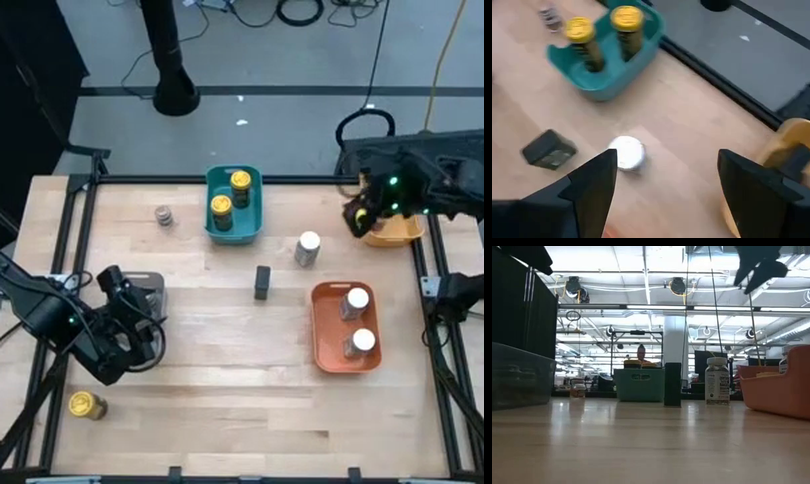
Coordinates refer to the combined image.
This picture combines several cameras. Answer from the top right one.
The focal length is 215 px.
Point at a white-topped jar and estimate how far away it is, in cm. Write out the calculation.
Position in the image: (627, 153)
Endpoints: (619, 136), (637, 169)
Apparent size = √((637 - 619)² + (169 - 136)²) = 38 px
Real size ≈ 5.2 cm
Distance from the camera = focal length × real size / apparent size = 215 × 5.2 / 38 = 29.4 cm
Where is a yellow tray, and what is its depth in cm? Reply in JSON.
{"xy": [805, 141], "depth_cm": 30.2}
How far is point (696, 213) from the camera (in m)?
0.35
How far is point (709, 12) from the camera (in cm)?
157.4
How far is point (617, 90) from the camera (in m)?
0.42
